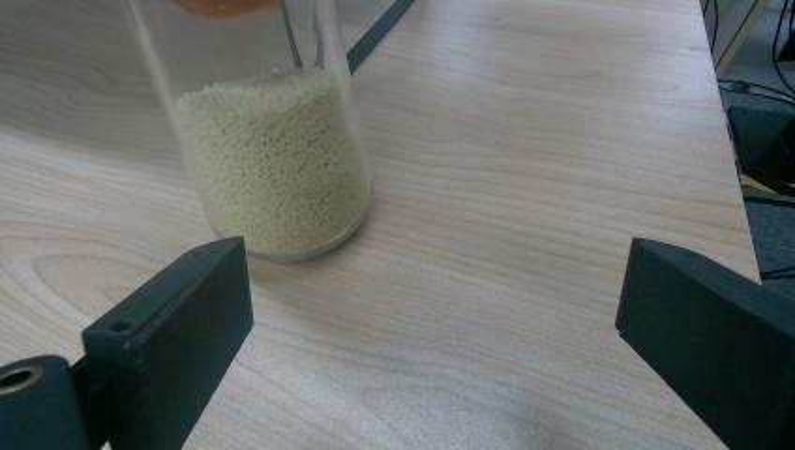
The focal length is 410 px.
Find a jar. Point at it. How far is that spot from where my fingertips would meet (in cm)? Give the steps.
Where the fingertips would meet: at (429, 248), depth ≈ 11.2 cm
Jar: at (246, 60), depth ≈ 8.4 cm
Ahead = object depth − fingertip depth = 8.4 − 11.2 = -2.8 cm
Right of the fingertips ≈ -4.0 cm
Down from the fingertips ≈ -4.1 cm
Straight-line distance = √(ahead² + right² + down²) = √((-2.8)² + (-4.0)² + (-4.1)²) = 6.4 cm
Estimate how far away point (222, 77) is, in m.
0.085
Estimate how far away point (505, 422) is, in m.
0.090
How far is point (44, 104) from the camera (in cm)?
18.5
